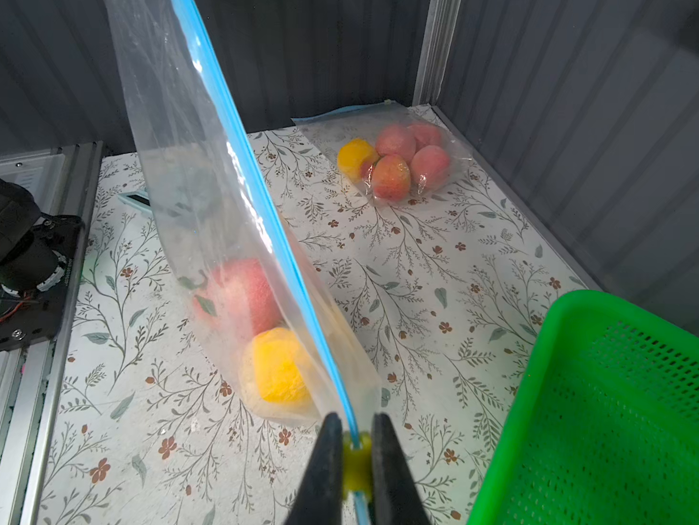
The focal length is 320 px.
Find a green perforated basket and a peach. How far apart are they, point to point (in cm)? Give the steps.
Green perforated basket: at (656, 442), depth ≈ 36.1 cm
Peach: at (391, 171), depth ≈ 53.0 cm
Offset across the image ≈ 42.8 cm
Depth offset = 53.0 - 36.1 = 16.9 cm
Distance = √(offset across the image² + depth offset²) = √(42.8² + 16.9²) = 46.0 cm
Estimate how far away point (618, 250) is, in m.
0.46
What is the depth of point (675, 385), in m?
0.35
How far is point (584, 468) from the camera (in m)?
0.34
